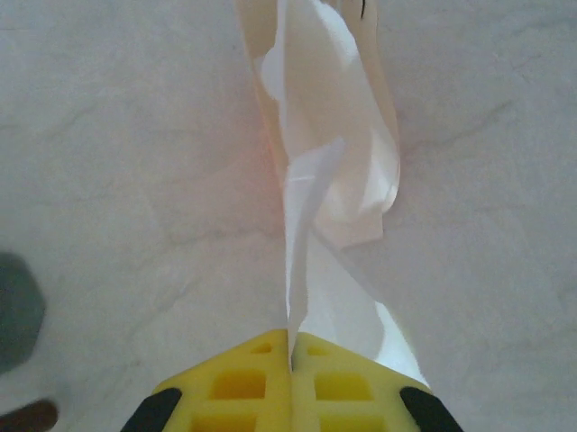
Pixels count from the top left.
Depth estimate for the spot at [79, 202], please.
23.7 centimeters
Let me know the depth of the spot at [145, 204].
23.5 centimeters
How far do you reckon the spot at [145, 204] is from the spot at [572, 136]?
28.5 centimeters
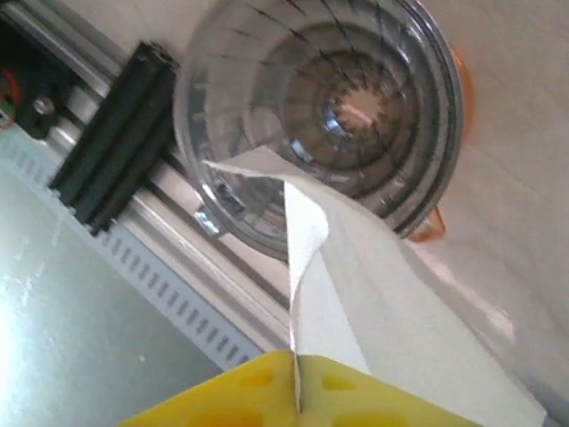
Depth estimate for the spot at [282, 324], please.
39.5 centimeters
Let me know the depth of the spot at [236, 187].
20.6 centimeters
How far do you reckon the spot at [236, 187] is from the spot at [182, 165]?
20.2 centimeters
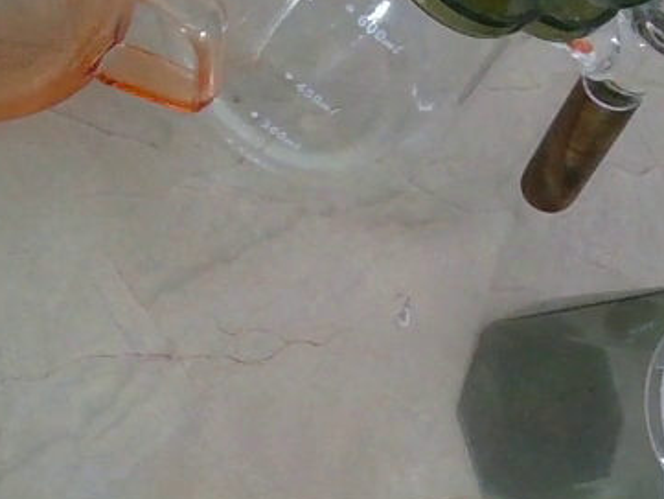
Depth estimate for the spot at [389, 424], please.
25.6 centimeters
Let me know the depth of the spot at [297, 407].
24.2 centimeters
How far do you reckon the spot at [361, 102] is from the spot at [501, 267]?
8.7 centimeters
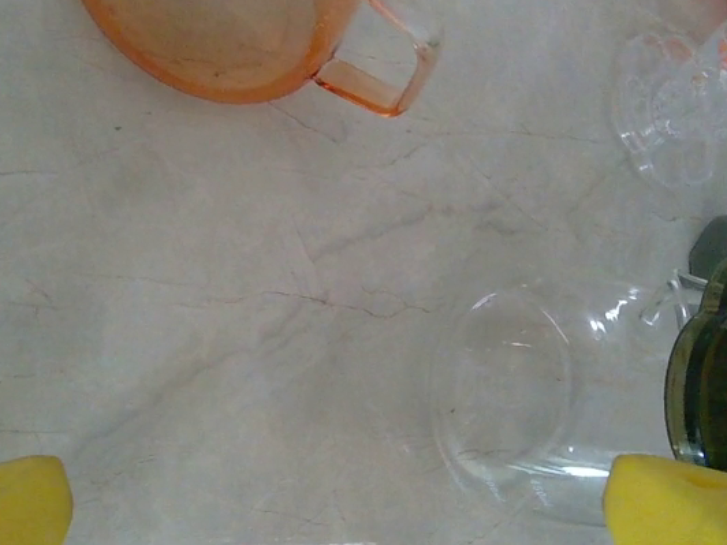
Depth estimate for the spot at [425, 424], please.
23.6 centimeters
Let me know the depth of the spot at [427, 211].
24.6 centimeters
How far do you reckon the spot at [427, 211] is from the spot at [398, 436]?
10.0 centimeters
